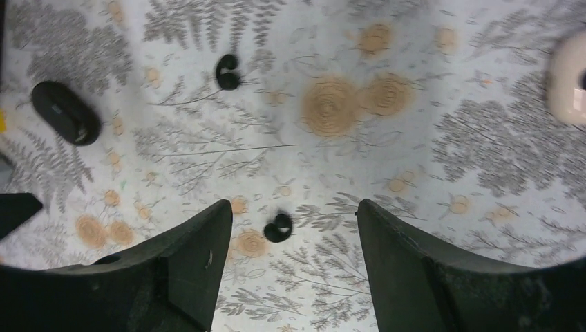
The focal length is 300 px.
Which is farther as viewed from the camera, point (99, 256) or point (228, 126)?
point (99, 256)

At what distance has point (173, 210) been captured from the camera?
0.287 m

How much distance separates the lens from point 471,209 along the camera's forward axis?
220mm

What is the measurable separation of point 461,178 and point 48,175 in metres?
0.396

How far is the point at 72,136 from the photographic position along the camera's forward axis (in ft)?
0.866

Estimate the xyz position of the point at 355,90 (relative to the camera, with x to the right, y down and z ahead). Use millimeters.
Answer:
(43, -57, 217)

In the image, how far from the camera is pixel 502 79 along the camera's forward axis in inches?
7.58

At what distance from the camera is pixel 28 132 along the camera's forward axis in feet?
0.999

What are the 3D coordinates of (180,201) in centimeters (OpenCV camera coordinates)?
(-10.9, 3.0, 28.2)

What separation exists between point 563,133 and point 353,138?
0.444ft

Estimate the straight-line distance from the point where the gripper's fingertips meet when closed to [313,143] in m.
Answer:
0.095

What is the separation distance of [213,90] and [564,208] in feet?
0.894

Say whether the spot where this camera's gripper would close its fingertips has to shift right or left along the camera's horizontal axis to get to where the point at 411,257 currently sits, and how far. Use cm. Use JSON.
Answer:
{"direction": "right", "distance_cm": 3.2}

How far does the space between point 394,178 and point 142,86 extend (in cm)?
22.5

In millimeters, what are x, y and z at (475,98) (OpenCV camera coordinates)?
(121, -48, 200)

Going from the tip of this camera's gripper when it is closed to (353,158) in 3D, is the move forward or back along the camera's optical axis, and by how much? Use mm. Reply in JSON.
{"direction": "forward", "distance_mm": 82}

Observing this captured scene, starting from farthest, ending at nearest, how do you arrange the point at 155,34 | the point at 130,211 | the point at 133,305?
the point at 130,211 > the point at 155,34 > the point at 133,305

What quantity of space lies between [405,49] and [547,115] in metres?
0.101

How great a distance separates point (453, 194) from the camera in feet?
0.723

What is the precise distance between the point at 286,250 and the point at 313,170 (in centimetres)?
8.0

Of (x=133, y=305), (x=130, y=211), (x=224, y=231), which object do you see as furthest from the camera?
(x=130, y=211)

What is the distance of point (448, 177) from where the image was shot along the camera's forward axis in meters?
0.218

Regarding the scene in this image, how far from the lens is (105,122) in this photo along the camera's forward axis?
10.95 inches

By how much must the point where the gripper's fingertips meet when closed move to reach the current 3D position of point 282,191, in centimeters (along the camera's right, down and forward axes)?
(-1.0, 0.0, 10.4)

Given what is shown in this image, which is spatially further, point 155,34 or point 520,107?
point 155,34

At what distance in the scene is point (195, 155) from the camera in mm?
264

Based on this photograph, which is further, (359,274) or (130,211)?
(130,211)
